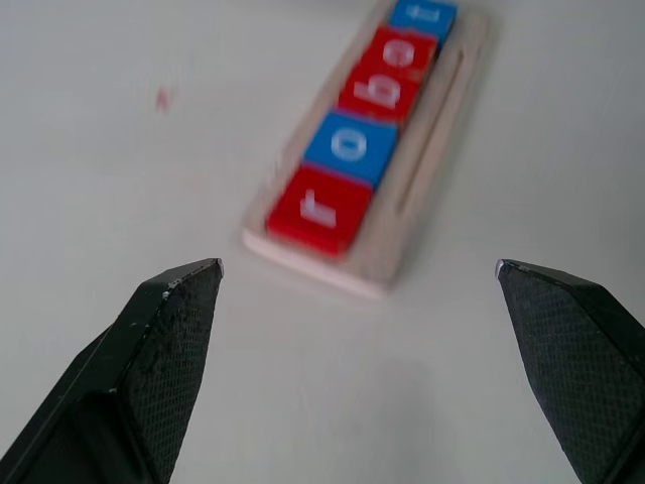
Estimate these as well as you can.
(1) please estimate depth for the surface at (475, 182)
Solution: 158mm
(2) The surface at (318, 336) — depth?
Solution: 131mm
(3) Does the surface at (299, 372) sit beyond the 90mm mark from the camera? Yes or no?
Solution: Yes
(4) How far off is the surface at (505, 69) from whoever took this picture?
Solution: 192mm
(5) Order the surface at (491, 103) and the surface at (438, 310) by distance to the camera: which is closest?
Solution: The surface at (438, 310)
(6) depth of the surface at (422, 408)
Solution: 118mm
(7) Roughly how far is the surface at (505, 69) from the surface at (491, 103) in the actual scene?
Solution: 27mm
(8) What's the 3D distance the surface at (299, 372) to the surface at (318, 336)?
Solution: 13mm
